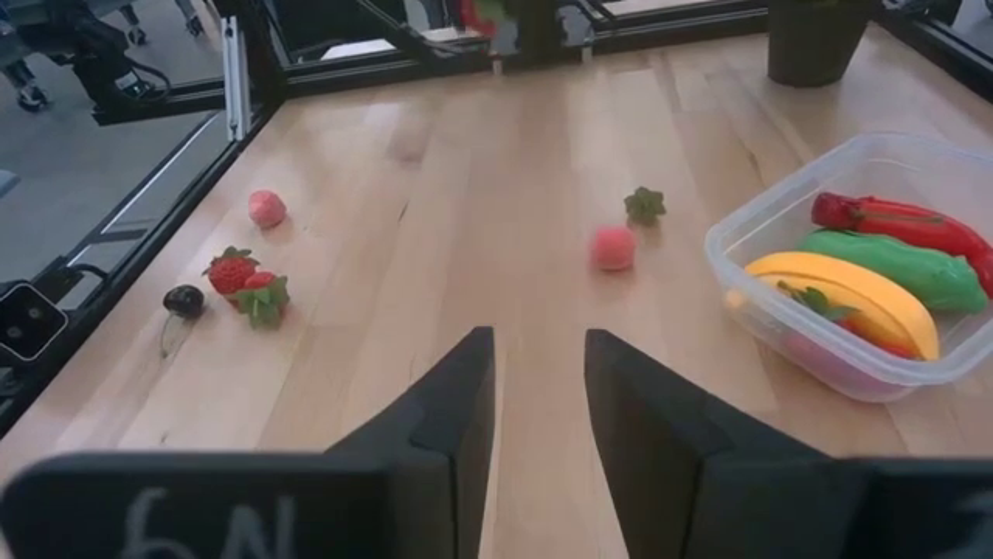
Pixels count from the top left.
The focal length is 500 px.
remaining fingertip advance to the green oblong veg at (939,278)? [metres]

Around 0.145 metres to go.

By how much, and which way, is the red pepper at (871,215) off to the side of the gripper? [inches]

Close to 8.3 inches right.

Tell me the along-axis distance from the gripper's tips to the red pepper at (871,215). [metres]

0.188 metres from the fingertips.

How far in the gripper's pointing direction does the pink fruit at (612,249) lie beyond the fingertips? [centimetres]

Approx. 21.8 centimetres.

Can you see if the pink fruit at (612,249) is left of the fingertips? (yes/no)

No.

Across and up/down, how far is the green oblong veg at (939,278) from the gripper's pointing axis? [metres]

Shift 0.221 metres right and 0.035 metres down.

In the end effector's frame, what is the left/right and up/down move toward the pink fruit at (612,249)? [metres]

It's 0.067 metres right and 0.042 metres down in the gripper's frame.

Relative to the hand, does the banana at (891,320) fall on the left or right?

Right!

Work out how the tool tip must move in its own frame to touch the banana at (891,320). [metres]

The hand-frame displacement from the fingertips to the banana at (891,320) is 0.183 metres right, 0.048 metres down and 0.122 metres forward.

